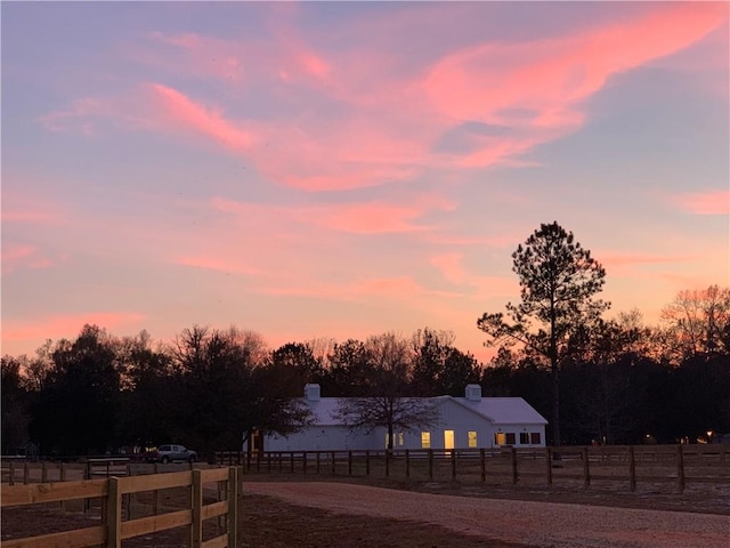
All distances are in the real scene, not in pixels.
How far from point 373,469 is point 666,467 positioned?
13.5 meters

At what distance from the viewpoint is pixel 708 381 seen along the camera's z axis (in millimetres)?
72438

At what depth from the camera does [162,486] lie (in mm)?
8164

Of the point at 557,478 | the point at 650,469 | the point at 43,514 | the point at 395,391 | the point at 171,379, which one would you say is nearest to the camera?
the point at 43,514

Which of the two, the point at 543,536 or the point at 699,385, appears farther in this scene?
the point at 699,385

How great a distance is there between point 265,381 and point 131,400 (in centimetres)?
2094

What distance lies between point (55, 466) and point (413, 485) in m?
24.4

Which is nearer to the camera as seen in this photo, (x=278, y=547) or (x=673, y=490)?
(x=278, y=547)

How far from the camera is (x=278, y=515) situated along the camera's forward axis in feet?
64.8

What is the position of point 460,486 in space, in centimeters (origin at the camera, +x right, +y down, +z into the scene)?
(326, 727, 2856)

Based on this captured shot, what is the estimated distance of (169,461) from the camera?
2329 inches

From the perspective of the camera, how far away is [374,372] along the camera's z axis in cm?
6384

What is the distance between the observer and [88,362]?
79.8 m

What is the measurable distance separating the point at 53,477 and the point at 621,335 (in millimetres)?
36289

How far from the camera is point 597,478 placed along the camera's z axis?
82.7 ft

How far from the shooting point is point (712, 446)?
24.7m

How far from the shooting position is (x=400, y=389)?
61.6 meters

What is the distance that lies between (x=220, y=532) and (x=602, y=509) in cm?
852

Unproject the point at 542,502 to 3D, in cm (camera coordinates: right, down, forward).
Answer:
(456, 587, 2145)

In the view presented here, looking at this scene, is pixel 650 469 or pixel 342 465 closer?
pixel 650 469

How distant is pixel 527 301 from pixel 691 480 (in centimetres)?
3009

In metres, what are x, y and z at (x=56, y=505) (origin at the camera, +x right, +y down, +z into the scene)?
(-8.99, 6.73, 24.33)

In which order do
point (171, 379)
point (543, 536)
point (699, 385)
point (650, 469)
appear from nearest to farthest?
point (543, 536) < point (650, 469) < point (171, 379) < point (699, 385)
